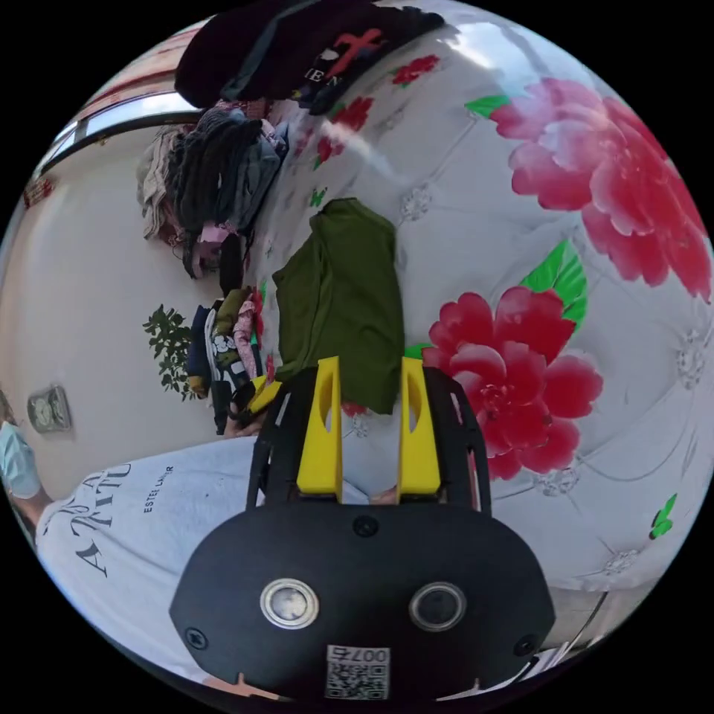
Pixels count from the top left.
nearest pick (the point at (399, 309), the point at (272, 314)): the point at (399, 309)
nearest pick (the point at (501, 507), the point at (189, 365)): the point at (501, 507)
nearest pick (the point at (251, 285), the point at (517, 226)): the point at (517, 226)
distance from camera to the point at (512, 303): 13 centimeters
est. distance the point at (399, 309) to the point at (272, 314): 45 centimeters
